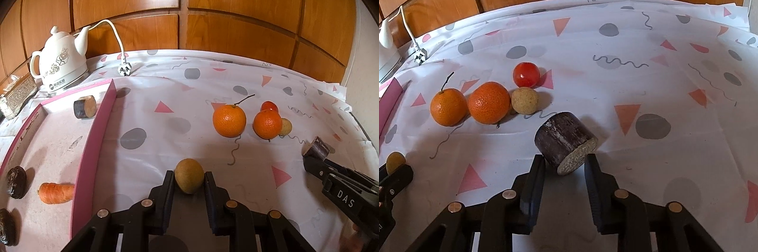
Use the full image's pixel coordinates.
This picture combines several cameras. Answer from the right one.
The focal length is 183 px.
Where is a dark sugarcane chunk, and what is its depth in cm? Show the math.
Pixel: (565, 143)
Opposite edges: (546, 160), (582, 124)
Apparent size = √((582 − 546)² + (160 − 124)²) = 51 px
True size ≈ 3.2 cm
Depth = focal length × true size ÷ apparent size = 183 × 3.2 ÷ 51 = 11.5 cm
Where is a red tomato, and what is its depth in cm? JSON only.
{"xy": [526, 75], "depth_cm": 17.7}
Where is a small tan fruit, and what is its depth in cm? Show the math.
Pixel: (525, 100)
Opposite edges: (525, 87), (525, 115)
Apparent size = 115 − 87 = 28 px
True size ≈ 2.4 cm
Depth = focal length × true size ÷ apparent size = 183 × 2.4 ÷ 28 = 15.7 cm
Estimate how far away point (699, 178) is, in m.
0.10
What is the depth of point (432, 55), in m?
0.31
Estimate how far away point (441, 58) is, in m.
0.27
